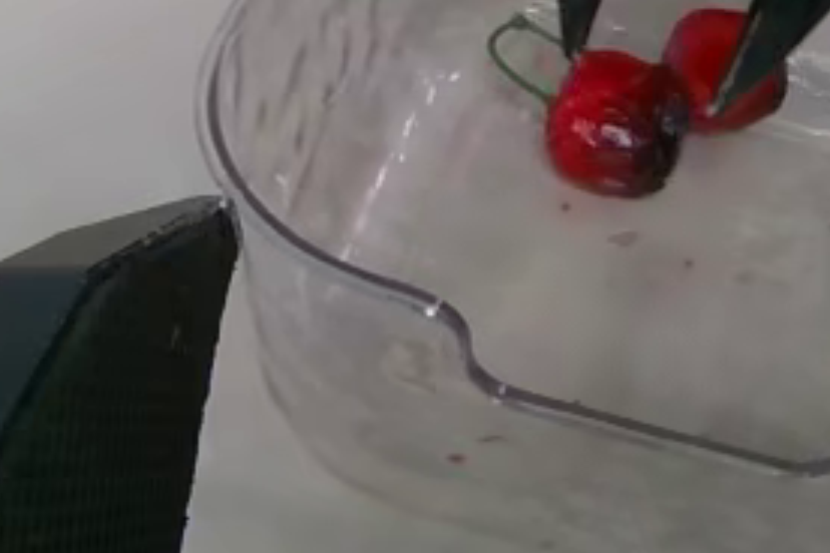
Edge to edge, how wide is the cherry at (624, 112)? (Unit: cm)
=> 2.9cm
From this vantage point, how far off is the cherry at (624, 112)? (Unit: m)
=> 0.252m
